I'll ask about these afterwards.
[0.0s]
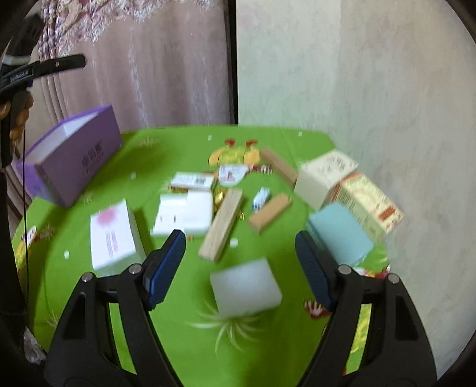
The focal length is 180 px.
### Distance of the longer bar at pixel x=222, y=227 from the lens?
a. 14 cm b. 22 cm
b

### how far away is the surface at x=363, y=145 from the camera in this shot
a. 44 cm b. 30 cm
b

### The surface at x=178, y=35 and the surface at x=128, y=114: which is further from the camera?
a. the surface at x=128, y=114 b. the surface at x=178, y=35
a

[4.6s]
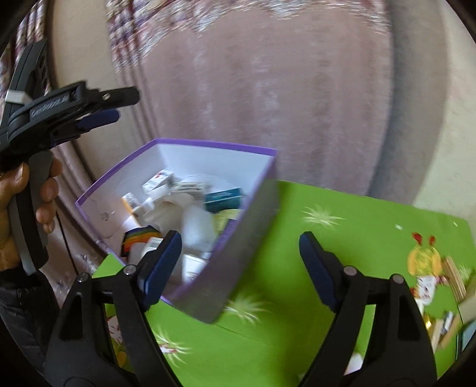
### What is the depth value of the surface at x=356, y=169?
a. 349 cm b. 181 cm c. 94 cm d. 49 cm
d

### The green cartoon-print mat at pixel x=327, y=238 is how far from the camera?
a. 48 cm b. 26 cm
b

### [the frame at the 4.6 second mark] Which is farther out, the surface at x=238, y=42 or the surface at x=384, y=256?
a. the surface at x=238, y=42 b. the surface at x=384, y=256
a

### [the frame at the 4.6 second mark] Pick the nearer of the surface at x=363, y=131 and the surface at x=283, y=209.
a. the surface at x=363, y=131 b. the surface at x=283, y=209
b

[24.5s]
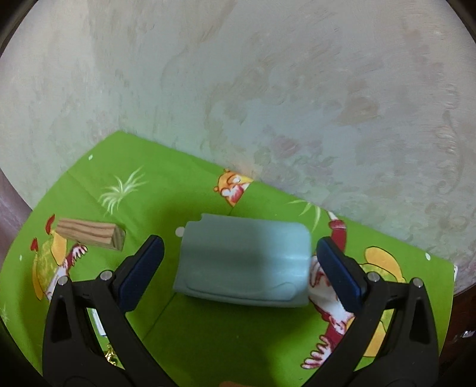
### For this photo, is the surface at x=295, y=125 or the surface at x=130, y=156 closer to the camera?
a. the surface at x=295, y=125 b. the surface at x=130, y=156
a

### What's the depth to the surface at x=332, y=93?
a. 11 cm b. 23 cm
a

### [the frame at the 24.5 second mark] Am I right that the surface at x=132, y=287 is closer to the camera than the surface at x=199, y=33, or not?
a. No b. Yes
b

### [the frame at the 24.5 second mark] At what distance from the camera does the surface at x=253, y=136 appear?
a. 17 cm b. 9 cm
a

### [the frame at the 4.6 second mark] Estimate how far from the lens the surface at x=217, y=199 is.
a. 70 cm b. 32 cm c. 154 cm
b

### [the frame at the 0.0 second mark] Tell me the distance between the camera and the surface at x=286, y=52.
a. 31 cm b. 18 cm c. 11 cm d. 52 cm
a

